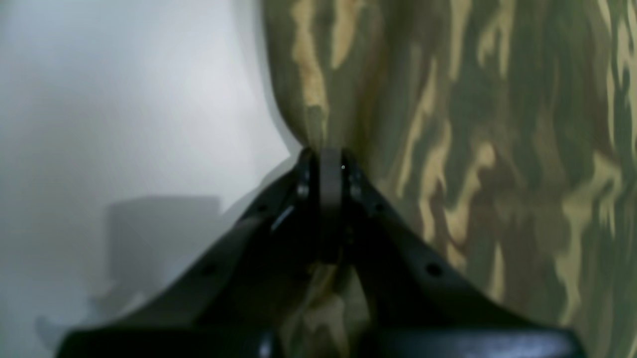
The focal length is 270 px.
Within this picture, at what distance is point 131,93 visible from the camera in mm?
111

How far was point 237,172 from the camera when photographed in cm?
11.5

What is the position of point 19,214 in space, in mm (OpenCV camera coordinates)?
(-129, 14, 112)

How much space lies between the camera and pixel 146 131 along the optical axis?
11.3 cm

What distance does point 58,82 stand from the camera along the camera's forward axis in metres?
0.110

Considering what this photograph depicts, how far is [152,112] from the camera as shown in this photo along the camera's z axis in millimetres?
112

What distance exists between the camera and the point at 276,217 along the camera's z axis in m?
0.082

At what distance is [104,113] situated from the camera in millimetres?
111

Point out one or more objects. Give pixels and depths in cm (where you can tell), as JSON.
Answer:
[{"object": "bare table", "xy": [124, 99], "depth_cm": 11.1}, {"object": "t-shirt", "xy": [473, 149]}]

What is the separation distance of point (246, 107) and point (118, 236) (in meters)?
0.077

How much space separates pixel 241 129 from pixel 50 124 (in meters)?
0.080

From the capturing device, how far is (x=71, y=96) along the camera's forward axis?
11.1 centimetres

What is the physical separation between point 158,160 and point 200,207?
0.086 ft

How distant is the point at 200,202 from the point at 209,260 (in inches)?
2.19

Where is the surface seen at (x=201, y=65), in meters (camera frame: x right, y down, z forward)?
(-0.051, -0.048, 0.112)
